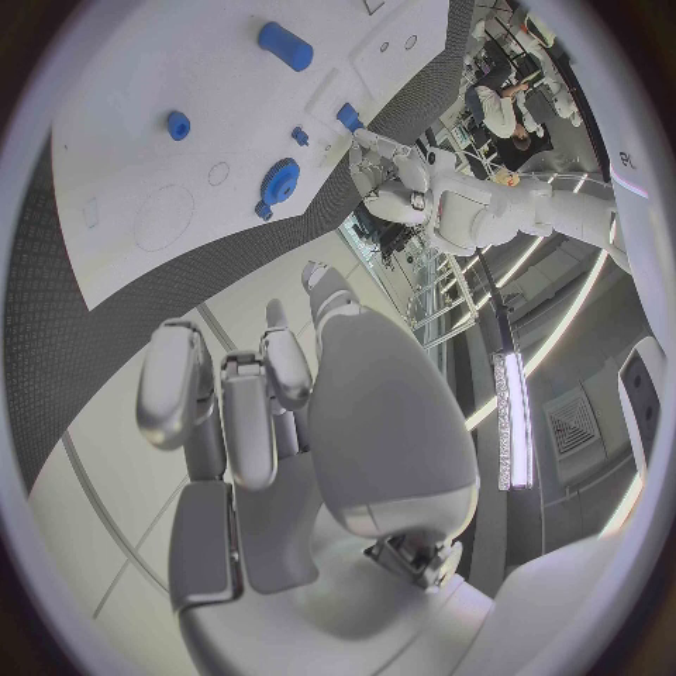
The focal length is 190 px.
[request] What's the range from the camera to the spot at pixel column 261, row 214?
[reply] 24.7 cm.
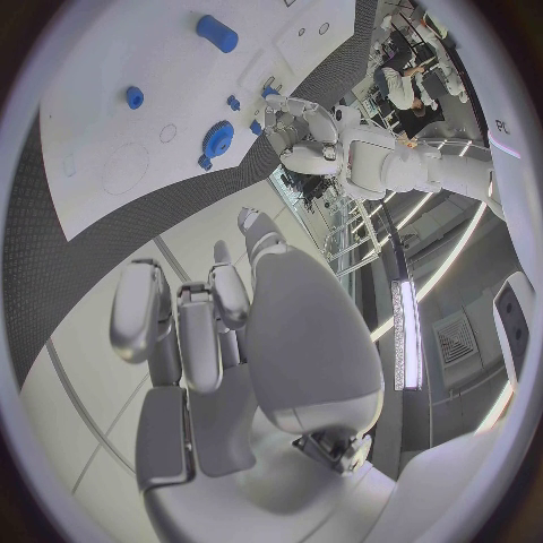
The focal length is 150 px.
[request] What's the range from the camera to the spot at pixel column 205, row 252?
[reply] 103.9 cm.
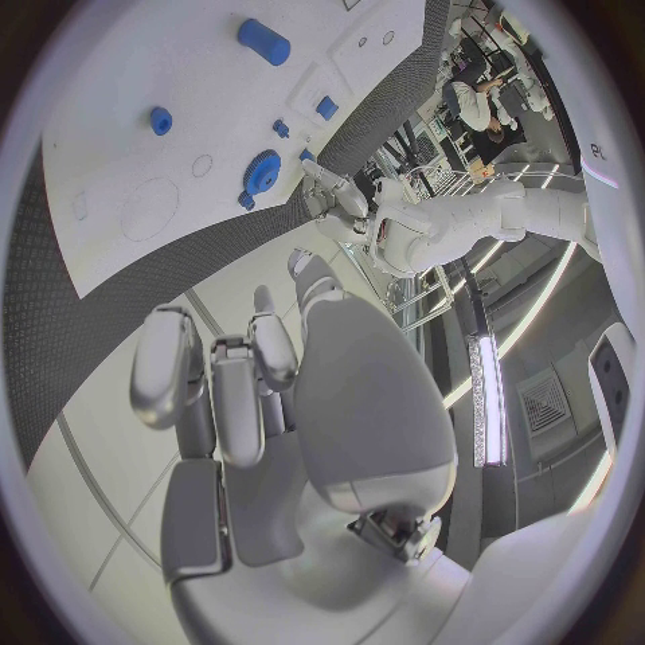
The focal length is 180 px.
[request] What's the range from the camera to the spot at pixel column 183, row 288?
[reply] 30.2 cm.
